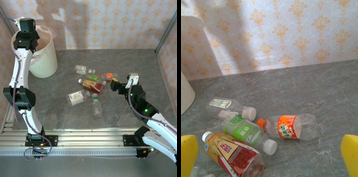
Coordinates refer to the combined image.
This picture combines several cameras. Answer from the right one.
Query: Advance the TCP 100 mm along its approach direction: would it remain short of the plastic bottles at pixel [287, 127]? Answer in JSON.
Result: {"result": true}
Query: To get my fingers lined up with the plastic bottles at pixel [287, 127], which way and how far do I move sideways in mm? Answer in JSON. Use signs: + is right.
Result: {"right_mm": 43}
